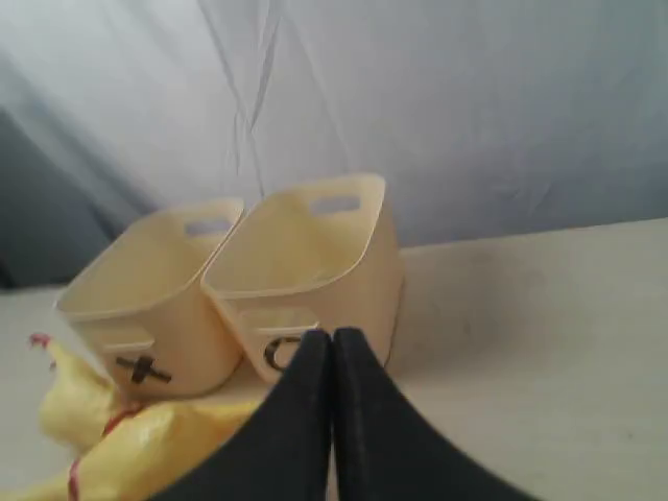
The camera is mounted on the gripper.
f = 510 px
- is the spot at pixel x=325, y=61 nearer to camera compared to the spot at pixel x=342, y=383
Write 1 for yes and 0 for no.
- 0
- is the spot at pixel x=171, y=16 nearer to camera compared to the spot at pixel x=321, y=294
Write 1 for yes and 0 for no.
- 0
- If I'm looking through this camera, how far away is the spot at pixel x=547, y=179?
- 76.1 centimetres
- So how far away from us is the spot at pixel x=423, y=265 in this picture?
- 70.6 centimetres
- From this vantage point, how far off is the spot at pixel x=458, y=256?
- 70.1 centimetres
- Based on this photo, what's the distance between the spot at pixel x=342, y=383 and the spot at pixel x=458, y=256?
- 63.3 centimetres
